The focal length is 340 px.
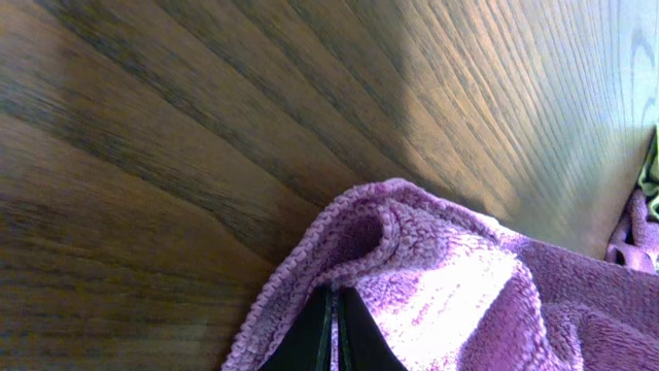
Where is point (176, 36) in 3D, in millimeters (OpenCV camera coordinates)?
(-29, -28, 61)

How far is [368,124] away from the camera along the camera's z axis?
0.322ft

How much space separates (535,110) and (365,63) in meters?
0.13

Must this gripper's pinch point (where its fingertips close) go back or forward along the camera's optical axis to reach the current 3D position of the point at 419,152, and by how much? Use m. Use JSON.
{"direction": "forward", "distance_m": 0.022}

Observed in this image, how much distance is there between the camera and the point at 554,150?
0.678 feet

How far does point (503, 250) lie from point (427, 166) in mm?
54

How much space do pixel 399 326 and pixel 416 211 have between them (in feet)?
0.15

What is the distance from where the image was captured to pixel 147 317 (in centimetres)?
7.0

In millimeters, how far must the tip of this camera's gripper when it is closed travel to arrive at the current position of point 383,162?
46

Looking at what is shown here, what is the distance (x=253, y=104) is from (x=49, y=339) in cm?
5.9

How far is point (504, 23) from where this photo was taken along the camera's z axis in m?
0.13

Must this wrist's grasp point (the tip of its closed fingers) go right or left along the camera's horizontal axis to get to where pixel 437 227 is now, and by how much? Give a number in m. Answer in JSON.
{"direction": "right", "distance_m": 0.037}

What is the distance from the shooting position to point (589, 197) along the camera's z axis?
29.4 centimetres

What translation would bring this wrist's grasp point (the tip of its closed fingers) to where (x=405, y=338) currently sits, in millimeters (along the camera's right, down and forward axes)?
(29, 24, 32)

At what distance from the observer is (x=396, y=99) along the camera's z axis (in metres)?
0.10

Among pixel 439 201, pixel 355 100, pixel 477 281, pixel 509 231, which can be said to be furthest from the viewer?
pixel 509 231

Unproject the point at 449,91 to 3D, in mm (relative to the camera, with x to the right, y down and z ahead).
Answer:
(42, -34, 120)

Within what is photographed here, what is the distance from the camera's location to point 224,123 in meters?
0.07

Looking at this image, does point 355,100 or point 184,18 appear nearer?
point 184,18

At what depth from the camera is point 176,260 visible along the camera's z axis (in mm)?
71

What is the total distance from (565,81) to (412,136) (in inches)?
5.50

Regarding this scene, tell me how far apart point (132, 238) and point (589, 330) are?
0.601 ft

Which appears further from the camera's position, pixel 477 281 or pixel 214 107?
pixel 477 281

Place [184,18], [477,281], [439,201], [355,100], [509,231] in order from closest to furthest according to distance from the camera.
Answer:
[184,18]
[355,100]
[439,201]
[477,281]
[509,231]

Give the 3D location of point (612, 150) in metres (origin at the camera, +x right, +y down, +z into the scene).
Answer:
(0.261, -0.033, 0.308)

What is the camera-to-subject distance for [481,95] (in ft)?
0.44
